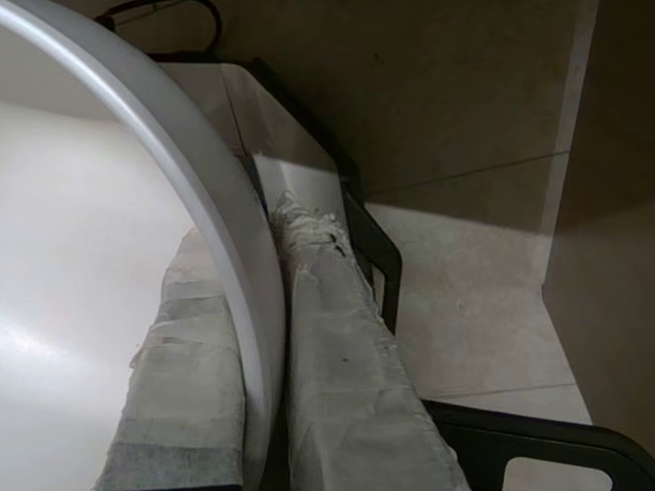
Operator: camera to the point at <648, 258> distance pls
[m]
Robot: Approx. 0.552 m.
Operator: distance camera the point at <410, 294>
[m]
Robot: Approx. 1.001 m.
Operator: The point at <613, 205> vs the point at <586, 66>, which is nearer the lens?
Robot: The point at <613, 205>.
Operator: Work out how far the point at <472, 132> is from the camera's viewpoint. [m]
Robot: Approx. 0.933 m.
